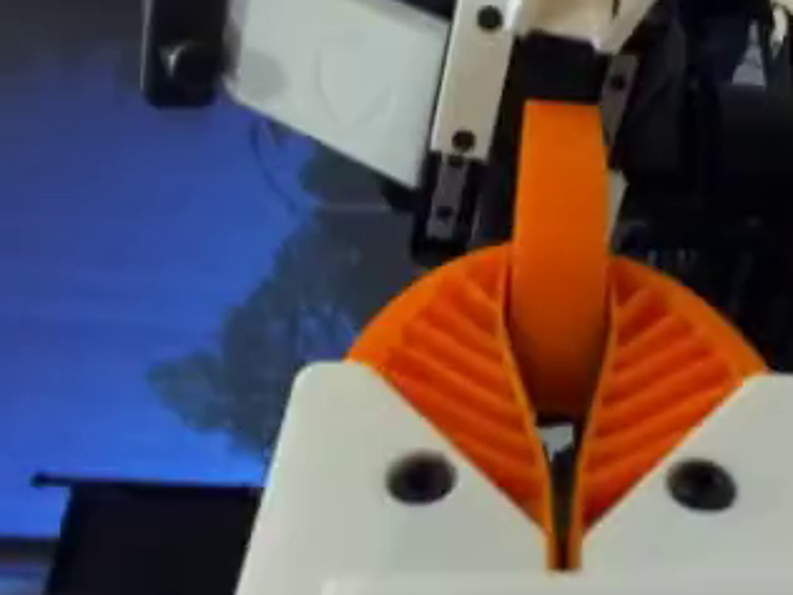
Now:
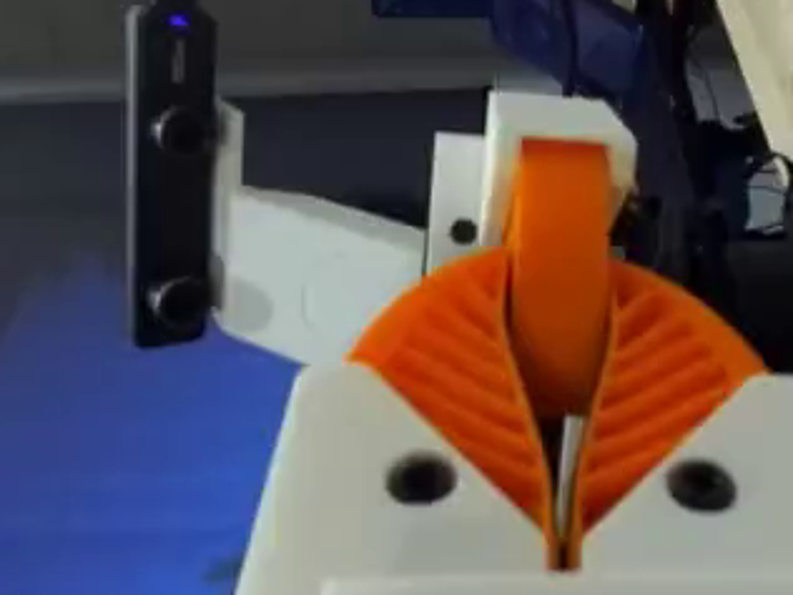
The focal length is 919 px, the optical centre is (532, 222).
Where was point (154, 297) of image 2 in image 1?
[168, 57]
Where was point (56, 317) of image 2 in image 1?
[20, 105]
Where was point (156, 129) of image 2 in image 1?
out of view
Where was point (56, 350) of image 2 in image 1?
[19, 138]
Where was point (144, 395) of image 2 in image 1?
[107, 193]
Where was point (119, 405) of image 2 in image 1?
[81, 200]
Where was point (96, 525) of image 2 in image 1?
[55, 313]
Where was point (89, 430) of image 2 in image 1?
[50, 221]
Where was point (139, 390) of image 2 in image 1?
[102, 187]
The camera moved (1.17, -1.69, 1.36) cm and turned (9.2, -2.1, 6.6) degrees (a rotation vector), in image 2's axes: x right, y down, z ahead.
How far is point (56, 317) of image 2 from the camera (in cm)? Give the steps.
In image 1: (20, 105)
Lens distortion: small
Corrected for the turn = (20, 105) rotated by (-9.2, 2.1, -6.6) degrees = (63, 310)
Parallax in x = 63 - 56 = 7 px, too small to triangulate
Depth by eye ≈ 235.2 cm
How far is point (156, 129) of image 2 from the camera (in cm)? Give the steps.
In image 1: out of view, so can't triangulate
Depth by eye ≈ 33.4 cm
